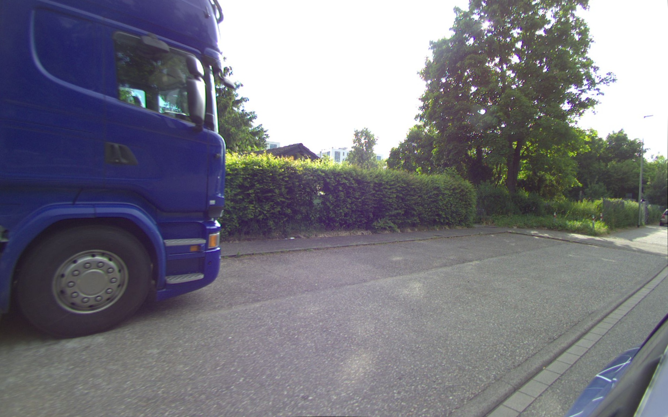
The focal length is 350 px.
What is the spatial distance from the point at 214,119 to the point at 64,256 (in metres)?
1.97

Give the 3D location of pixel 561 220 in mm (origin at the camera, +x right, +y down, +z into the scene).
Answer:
(12125, 778, 18025)

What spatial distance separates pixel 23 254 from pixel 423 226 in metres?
12.8

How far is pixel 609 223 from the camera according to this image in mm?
19165

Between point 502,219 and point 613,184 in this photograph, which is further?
point 613,184

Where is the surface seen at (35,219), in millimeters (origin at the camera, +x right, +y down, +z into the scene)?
(-2543, 123, 2990)

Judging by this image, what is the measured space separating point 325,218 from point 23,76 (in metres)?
8.63

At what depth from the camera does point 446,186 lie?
49.7 ft

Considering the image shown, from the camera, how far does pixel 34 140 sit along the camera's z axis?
9.67ft

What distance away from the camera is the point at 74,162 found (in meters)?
3.15

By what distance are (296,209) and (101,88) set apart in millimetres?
7017

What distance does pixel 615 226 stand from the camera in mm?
20112

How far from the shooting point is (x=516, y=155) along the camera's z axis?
69.6ft

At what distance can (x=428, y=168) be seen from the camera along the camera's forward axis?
27.8 metres

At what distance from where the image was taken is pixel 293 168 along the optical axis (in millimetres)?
10027

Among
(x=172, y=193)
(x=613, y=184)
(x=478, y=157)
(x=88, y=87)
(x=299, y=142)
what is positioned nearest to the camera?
(x=88, y=87)

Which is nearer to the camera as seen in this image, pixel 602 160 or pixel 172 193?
pixel 172 193

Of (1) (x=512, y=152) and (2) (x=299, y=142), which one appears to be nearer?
(2) (x=299, y=142)

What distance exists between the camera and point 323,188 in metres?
10.8

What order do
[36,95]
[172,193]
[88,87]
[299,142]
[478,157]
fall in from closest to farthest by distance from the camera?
1. [36,95]
2. [88,87]
3. [172,193]
4. [299,142]
5. [478,157]

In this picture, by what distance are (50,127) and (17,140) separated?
0.25 meters

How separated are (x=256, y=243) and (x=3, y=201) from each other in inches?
227

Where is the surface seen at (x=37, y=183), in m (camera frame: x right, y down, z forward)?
(-2.51, -0.18, 2.97)
